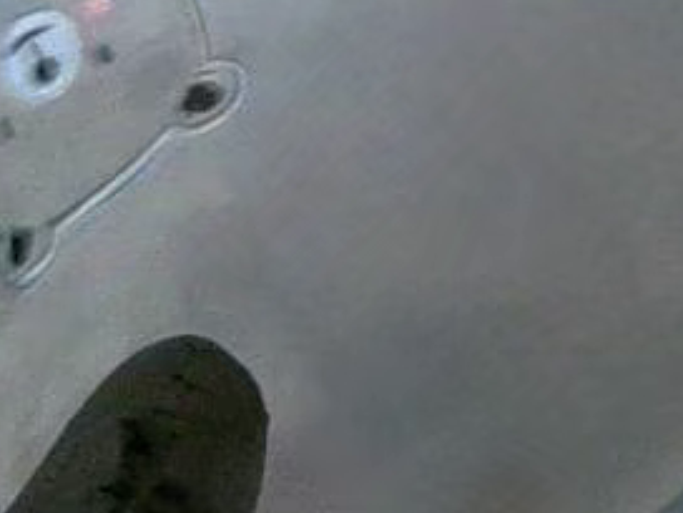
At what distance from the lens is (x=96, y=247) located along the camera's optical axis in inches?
8.81

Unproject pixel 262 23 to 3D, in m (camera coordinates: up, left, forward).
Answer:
(0.049, 0.017, 0.221)

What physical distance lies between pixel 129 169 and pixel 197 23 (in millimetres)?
34

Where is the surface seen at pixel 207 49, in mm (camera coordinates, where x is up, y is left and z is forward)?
(43, 28, 222)

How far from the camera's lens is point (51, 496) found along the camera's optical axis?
72 millimetres

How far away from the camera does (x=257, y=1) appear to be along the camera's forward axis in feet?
0.73

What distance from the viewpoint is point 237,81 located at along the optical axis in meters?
0.22

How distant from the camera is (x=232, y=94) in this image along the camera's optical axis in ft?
0.71

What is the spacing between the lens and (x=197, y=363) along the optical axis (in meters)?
0.09

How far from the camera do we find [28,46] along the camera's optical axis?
237mm

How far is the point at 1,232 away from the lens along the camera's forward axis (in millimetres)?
240

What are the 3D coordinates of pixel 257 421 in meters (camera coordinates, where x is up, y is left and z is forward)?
(-0.016, 0.008, 0.100)

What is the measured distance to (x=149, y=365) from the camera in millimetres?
92
